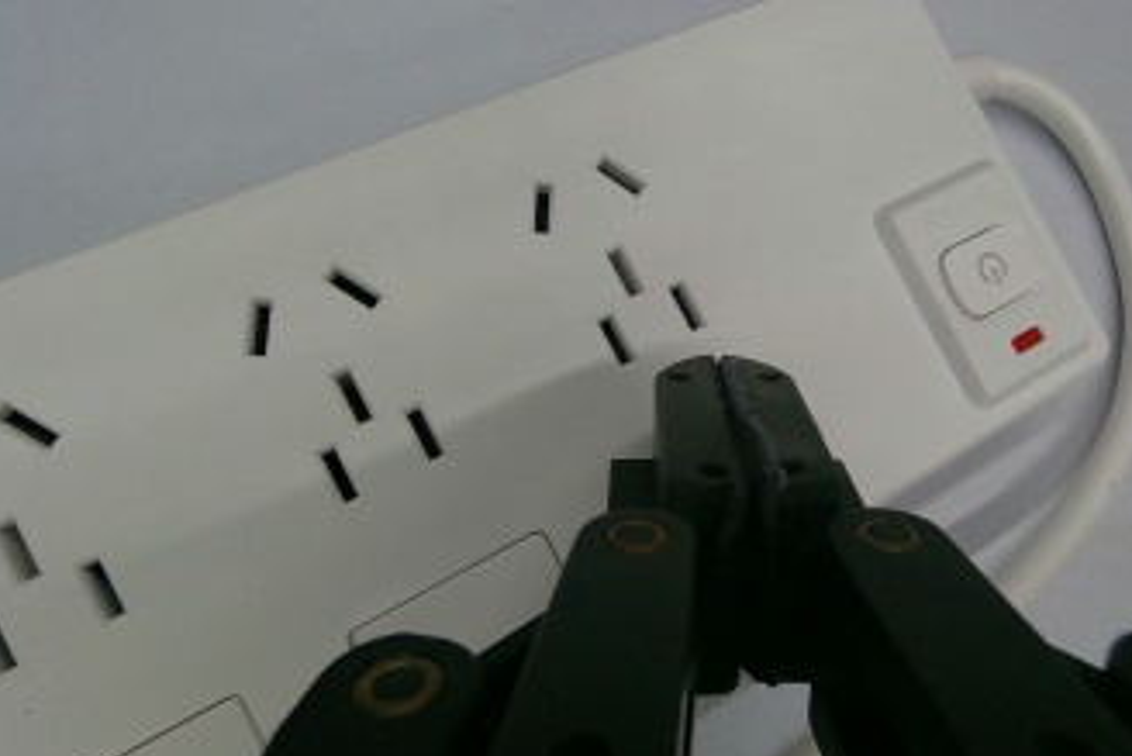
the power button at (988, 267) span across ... 0.013m
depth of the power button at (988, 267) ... 0.129m
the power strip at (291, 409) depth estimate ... 0.104m
